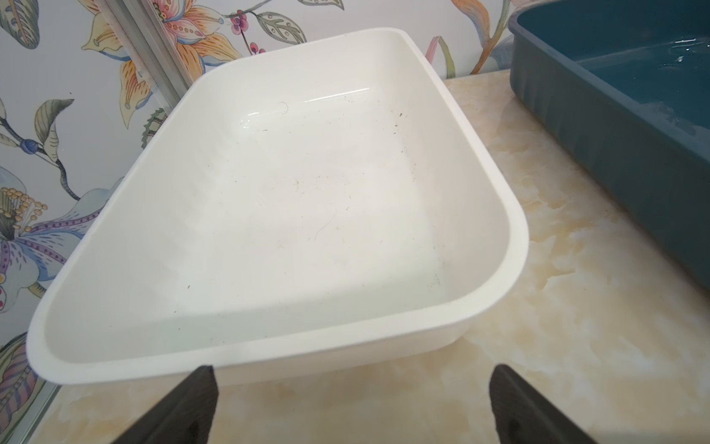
**Question:** the depth at pixel 436,380 (inches)?
**Answer:** 6.2

**Question:** What's the depth to pixel 289,220 (inches)?
**Answer:** 9.7

**Question:** Which is the far one, pixel 397,154 or pixel 143,419?
**Answer:** pixel 397,154

**Question:** Looking at this photo, what's the depth of pixel 576,71 (inches)?
**Answer:** 7.8

**Question:** Need to know how much deeper pixel 524,51 is than pixel 280,399. [inches]
**Answer:** 3.8

